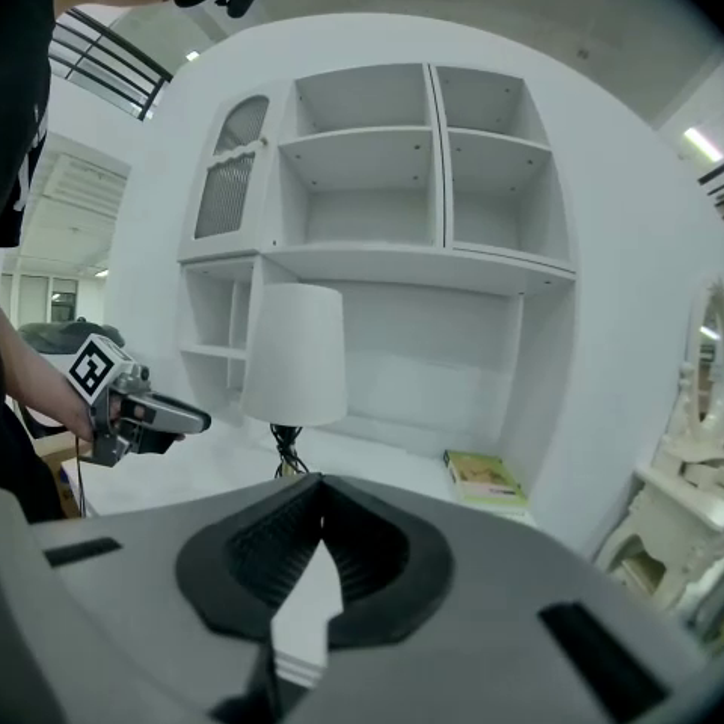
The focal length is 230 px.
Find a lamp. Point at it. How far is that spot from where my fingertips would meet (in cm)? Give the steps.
Where the fingertips would meet: pixel (321, 472), depth ≈ 10.7 cm
Lamp: pixel (296, 352), depth ≈ 27.2 cm
Forward = object depth - fingertip depth = 27.2 - 10.7 = 16.5 cm
Right of the fingertips ≈ -4.0 cm
Down from the fingertips ≈ -6.8 cm
Straight-line distance = √(forward² + right² + down²) = √(16.5² + (-4.0)² + (-6.8)²) = 18.3 cm
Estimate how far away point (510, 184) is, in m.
0.46
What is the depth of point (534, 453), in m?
0.41
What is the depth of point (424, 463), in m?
0.58
